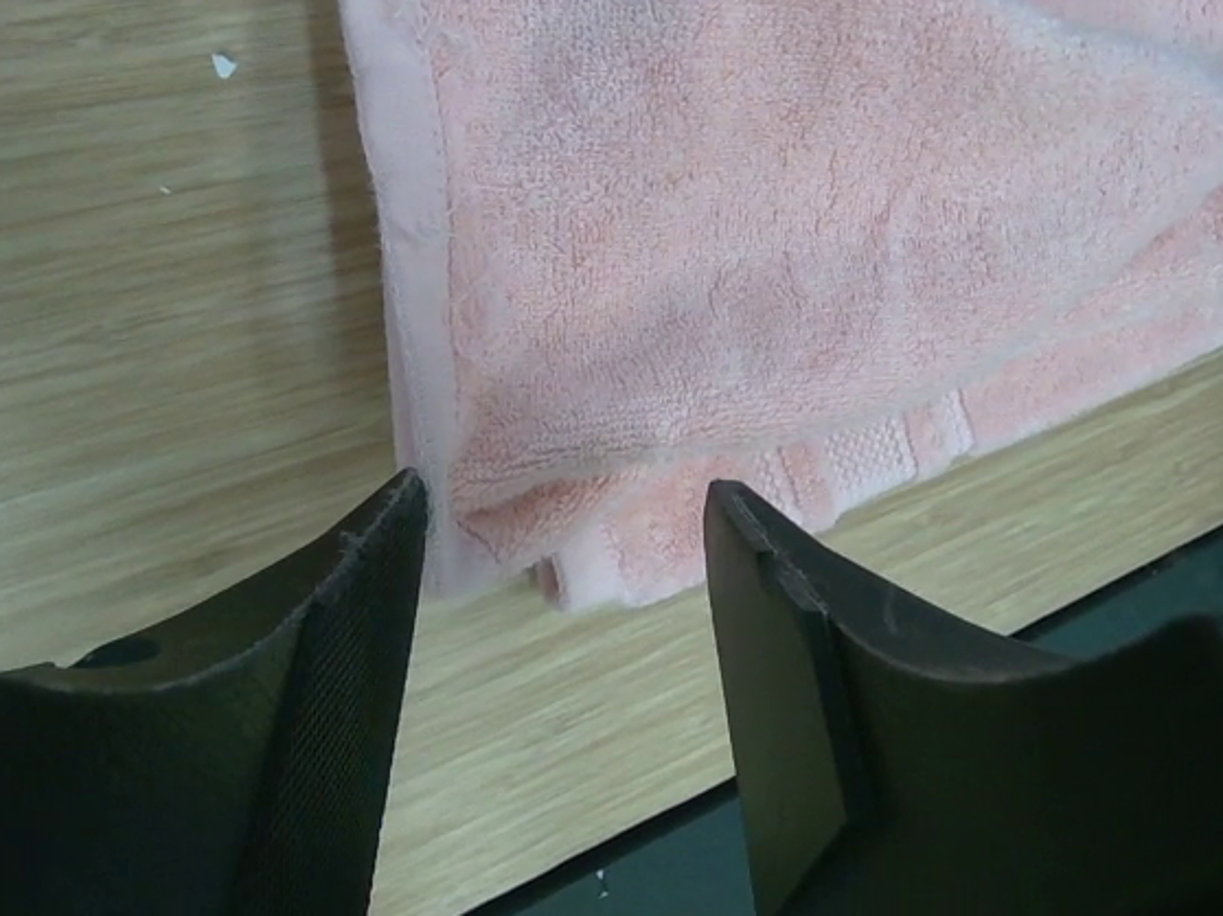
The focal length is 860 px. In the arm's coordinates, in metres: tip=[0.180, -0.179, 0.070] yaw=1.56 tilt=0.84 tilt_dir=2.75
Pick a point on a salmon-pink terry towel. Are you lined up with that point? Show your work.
Salmon-pink terry towel: pixel (801, 180)
Where the gripper would land if it went straight down: (499, 459)
Gap right in the image ≈ 0.072 m
Gap up in the image ≈ 0.063 m
Image right, in the arm's axes = (cos(yaw), sin(yaw)) = (cos(1.56), sin(1.56)) = (0.011, 1.000)
Image up, in the arm's axes = (-sin(yaw), cos(yaw)) = (-1.000, 0.011)
Move = gap right * image right + gap up * image up = 0.072 * (0.011, 1.000) + 0.063 * (-1.000, 0.011) = (-0.062, 0.073) m
Target = tip + move = (0.180, -0.179) + (-0.062, 0.073) = (0.118, -0.106) m
Distance to move = sqrt((-0.062)^2 + 0.073^2) = 0.096 m
Lined up (within 0.02 m)? 0.096 >= 0.02, so no
